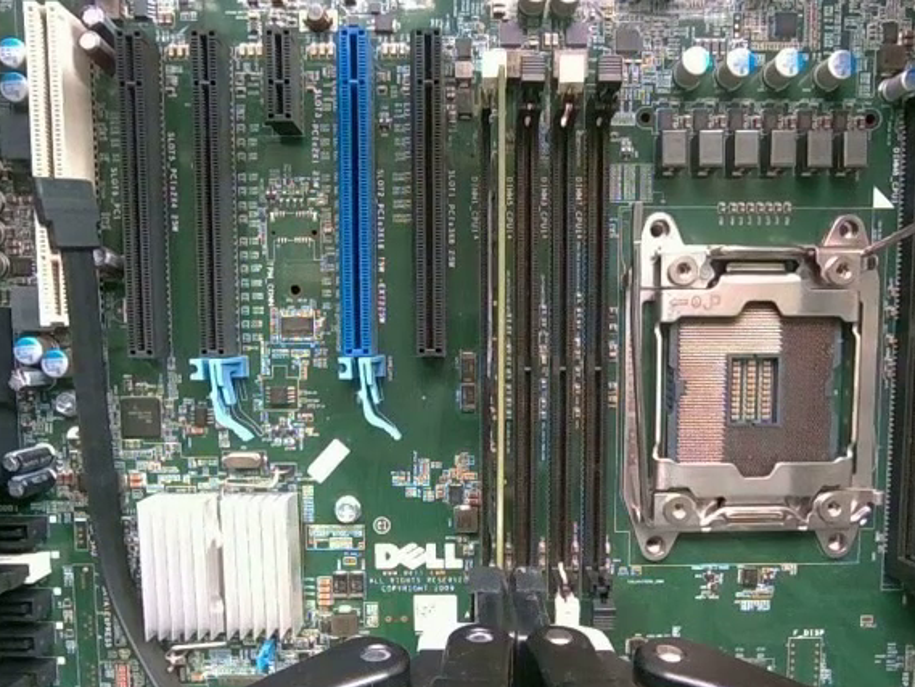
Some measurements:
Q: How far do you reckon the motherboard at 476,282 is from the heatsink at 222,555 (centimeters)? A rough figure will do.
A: The distance is about 11 cm.
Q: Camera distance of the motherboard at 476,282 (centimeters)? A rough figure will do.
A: Approximately 19 cm.
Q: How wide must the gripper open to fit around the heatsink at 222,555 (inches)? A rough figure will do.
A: It's about 2 in across.
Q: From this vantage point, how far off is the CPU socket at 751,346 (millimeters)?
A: Roughly 187 mm.
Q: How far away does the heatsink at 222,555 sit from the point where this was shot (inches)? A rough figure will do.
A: About 7 in.
